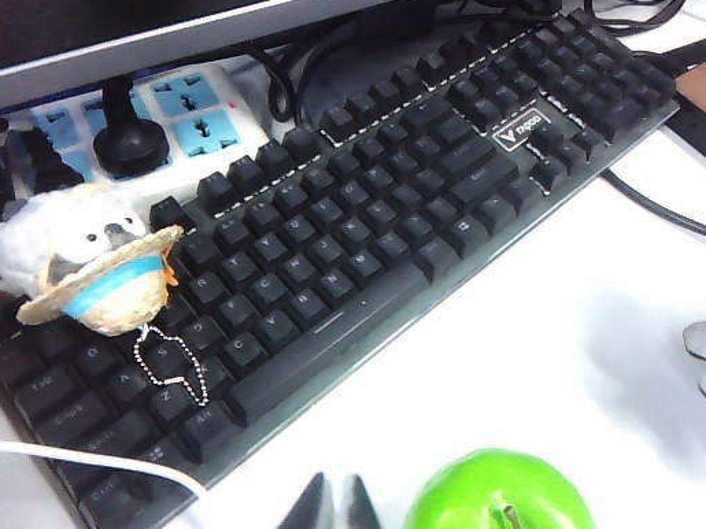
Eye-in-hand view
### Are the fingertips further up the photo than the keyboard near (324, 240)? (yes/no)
no

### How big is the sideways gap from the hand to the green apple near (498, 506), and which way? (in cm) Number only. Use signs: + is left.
-4.5

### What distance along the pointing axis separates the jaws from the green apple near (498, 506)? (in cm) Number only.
9.0

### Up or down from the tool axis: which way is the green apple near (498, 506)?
down

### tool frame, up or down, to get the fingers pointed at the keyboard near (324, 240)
down

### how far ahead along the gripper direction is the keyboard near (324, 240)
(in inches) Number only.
8.9

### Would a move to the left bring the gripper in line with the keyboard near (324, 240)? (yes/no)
yes

